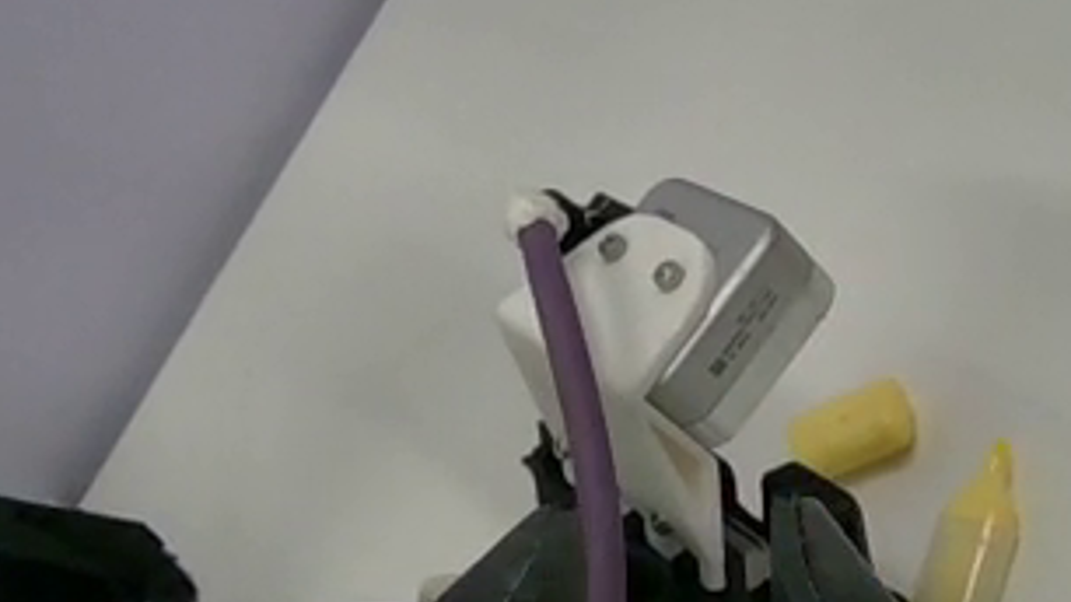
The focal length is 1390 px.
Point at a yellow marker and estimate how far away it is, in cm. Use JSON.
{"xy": [978, 530], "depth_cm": 38.1}
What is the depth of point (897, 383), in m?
0.421
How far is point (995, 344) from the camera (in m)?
0.417
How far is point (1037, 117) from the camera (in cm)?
44.6
